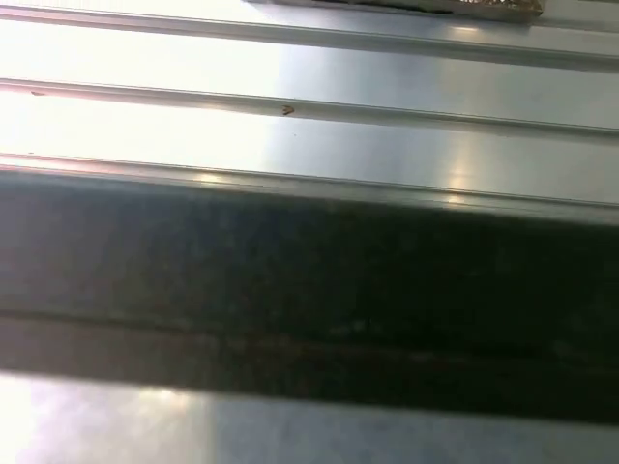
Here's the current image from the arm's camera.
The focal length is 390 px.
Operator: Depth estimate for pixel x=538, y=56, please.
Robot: 20.4 cm
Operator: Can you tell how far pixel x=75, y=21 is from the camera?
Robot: 20.5 cm
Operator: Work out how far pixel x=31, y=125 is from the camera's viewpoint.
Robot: 20.2 cm
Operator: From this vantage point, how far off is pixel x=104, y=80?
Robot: 20.3 cm
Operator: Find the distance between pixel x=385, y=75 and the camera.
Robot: 20.5 cm
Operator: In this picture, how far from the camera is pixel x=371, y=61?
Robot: 20.5 cm
